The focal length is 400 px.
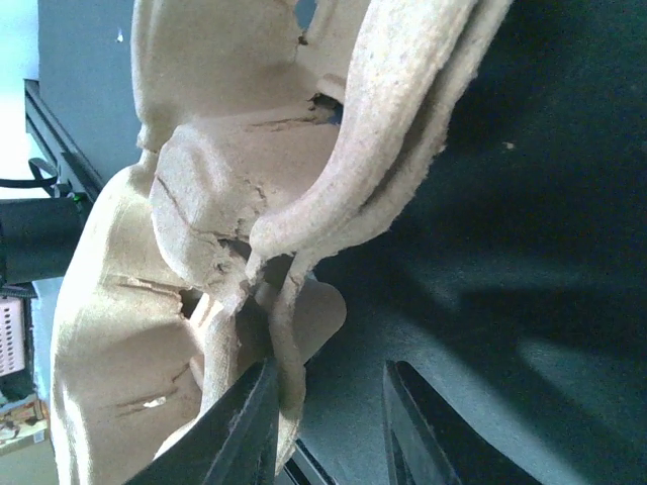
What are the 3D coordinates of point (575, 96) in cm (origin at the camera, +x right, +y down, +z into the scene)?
(5.3, -3.1, 8.1)

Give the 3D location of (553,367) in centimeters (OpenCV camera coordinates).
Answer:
(5.4, 2.8, 9.0)

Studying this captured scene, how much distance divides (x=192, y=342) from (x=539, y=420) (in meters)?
0.124

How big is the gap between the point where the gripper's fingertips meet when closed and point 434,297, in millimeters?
38

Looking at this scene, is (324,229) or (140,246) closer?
(324,229)

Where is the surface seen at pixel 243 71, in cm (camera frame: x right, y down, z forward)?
(-2.2, -5.1, 11.6)

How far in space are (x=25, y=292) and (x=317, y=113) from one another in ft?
2.095

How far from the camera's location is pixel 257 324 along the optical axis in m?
0.094

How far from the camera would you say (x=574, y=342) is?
0.087 m

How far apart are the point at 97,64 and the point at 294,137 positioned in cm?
27.4

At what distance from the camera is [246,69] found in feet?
0.379

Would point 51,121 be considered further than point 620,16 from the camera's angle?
Yes

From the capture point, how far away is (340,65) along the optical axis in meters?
0.112

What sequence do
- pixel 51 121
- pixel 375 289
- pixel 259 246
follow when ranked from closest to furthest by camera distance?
pixel 259 246, pixel 375 289, pixel 51 121

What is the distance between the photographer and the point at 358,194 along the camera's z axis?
6.3cm

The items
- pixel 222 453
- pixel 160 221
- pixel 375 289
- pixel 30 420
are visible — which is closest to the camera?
pixel 222 453

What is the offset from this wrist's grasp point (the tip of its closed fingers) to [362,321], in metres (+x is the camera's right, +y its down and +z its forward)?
(0.011, -0.007, 0.036)

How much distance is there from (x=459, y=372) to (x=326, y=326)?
0.135 feet

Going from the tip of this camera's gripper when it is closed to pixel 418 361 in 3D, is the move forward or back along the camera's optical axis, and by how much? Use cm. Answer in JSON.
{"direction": "forward", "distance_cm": 2.1}

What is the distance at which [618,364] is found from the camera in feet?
0.267

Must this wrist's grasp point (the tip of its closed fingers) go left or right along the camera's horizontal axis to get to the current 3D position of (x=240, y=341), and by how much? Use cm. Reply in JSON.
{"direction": "left", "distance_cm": 2.1}

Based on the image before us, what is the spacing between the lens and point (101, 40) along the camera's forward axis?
0.283m

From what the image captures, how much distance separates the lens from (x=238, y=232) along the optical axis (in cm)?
9.3

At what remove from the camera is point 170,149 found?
10.2 cm

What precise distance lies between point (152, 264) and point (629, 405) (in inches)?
5.80

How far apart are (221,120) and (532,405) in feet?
0.348
